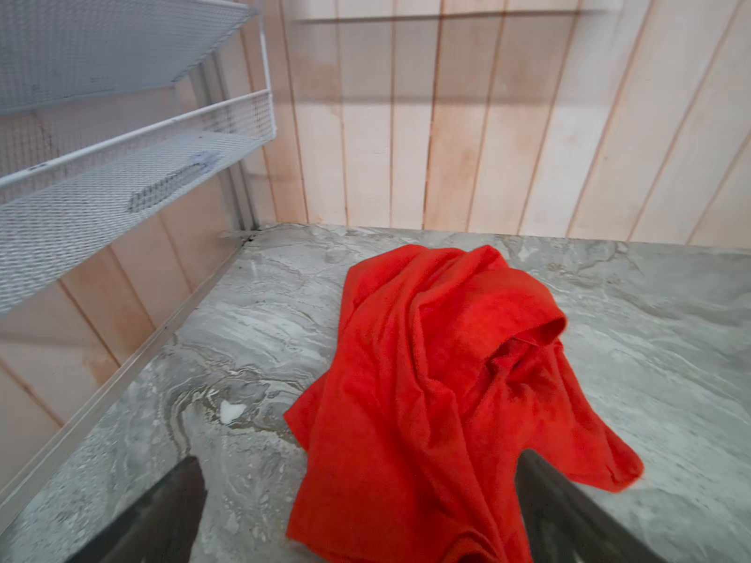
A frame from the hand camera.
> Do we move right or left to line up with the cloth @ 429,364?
Should be right.
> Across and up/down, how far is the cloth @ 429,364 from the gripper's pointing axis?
You'd move 0.047 meters right and 0.042 meters down.
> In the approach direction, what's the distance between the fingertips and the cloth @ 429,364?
0.097 meters from the fingertips.
